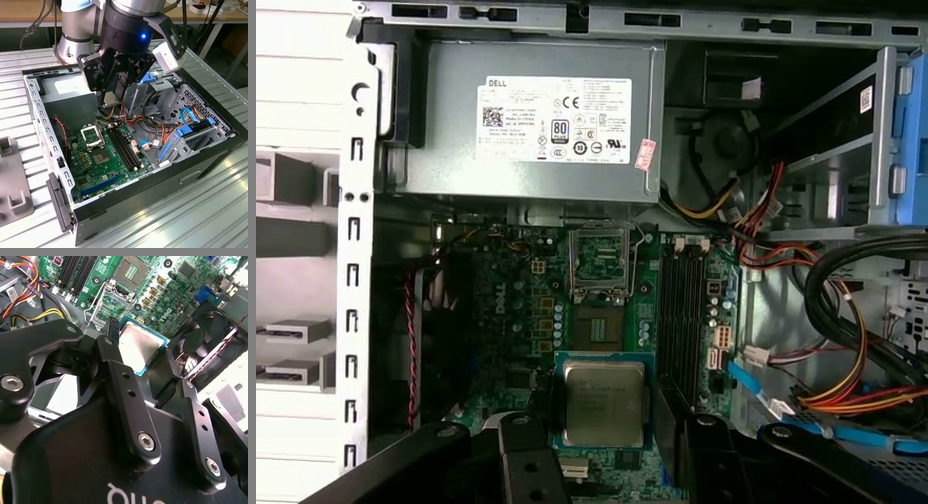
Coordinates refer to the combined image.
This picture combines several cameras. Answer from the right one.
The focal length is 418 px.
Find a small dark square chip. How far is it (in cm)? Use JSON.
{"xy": [598, 332], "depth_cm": 35.4}
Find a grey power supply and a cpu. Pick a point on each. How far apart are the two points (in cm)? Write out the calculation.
Grey power supply: at (538, 115), depth: about 20.9 cm
Cpu: at (603, 401), depth: about 15.6 cm
Offset across the image: about 13.0 cm
Depth offset = 20.9 - 15.6 = 5.3 cm
Straight-line distance = sqrt(offset across the image^2 + depth offset^2) = sqrt(13.0^2 + 5.3^2) = 14.0 cm
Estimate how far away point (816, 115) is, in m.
0.272
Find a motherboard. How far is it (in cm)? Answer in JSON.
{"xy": [519, 314], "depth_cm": 35.5}
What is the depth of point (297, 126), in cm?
36.9
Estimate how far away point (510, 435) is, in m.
0.098
